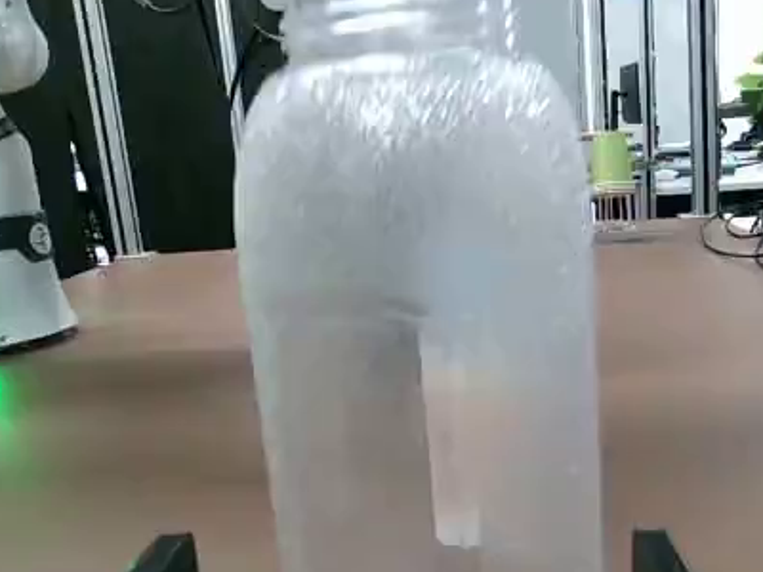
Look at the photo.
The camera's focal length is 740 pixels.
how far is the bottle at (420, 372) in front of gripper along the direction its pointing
12 mm.
